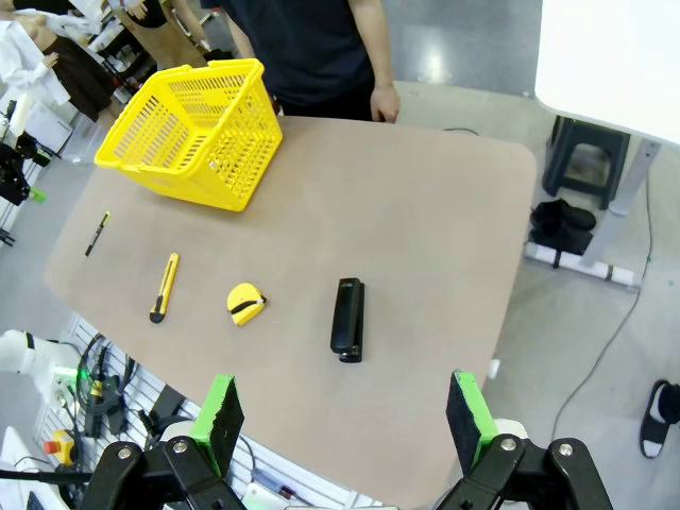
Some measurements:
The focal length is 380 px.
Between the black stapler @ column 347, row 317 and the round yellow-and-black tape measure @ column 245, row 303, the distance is 0.19 meters.
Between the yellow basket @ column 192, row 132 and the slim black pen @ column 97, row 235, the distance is 0.37 meters.
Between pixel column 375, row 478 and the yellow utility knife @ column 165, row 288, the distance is 0.52 meters.
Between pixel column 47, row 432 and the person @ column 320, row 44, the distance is 1.36 meters.
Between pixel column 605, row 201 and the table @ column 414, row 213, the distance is 1.24 meters.
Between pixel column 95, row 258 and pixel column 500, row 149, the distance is 0.95 meters.
